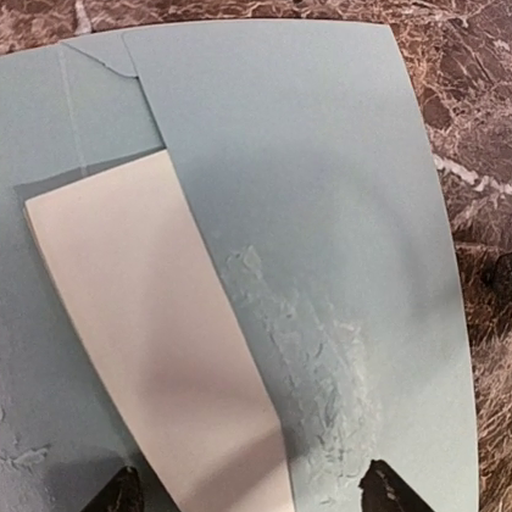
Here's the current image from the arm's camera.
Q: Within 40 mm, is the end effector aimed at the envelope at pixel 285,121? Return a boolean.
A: False
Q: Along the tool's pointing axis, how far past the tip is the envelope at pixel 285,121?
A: Around 55 mm
